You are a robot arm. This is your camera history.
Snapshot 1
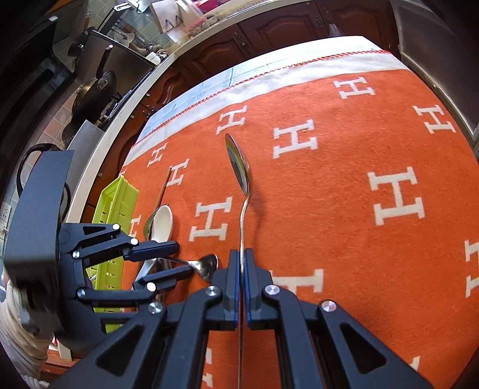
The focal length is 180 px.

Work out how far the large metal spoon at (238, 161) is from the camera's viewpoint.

14.3 cm

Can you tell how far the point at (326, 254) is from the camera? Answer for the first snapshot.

11.8 cm

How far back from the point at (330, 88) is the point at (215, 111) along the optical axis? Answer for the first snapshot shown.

10.1 cm

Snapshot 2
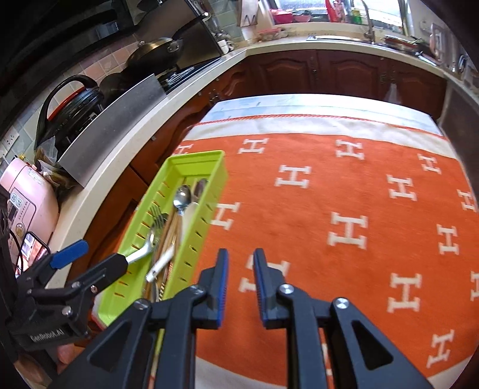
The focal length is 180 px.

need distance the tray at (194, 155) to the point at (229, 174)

6.7 cm

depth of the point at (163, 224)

26.4 cm

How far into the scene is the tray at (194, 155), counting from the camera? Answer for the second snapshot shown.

29.2 cm

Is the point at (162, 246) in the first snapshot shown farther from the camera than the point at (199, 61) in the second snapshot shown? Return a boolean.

false

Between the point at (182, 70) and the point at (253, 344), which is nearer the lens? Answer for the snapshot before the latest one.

the point at (253, 344)

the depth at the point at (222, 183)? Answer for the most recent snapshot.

28.4 cm

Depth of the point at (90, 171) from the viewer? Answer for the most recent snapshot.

29.6 cm

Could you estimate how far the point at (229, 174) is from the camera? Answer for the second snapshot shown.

30.3 cm

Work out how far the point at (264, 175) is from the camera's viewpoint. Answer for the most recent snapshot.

27.9 cm

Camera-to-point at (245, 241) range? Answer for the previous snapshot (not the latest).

15.6 cm

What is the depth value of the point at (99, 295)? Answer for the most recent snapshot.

24.1 cm

